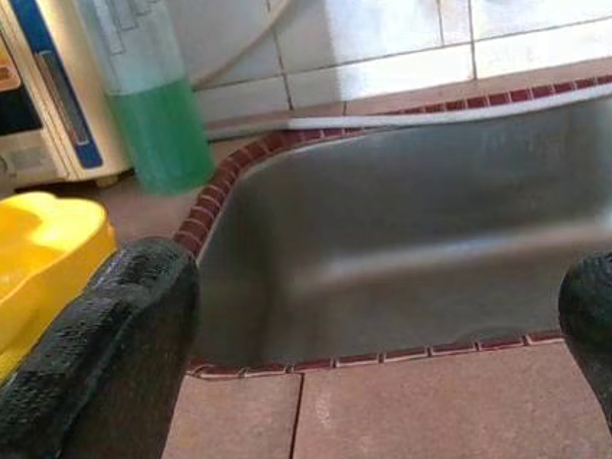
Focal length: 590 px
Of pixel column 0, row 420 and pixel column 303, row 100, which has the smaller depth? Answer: I'd say pixel column 0, row 420.
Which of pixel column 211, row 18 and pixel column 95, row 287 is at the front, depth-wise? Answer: Pixel column 95, row 287 is nearer.
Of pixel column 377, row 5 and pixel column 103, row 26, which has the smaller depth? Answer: Going with pixel column 103, row 26.
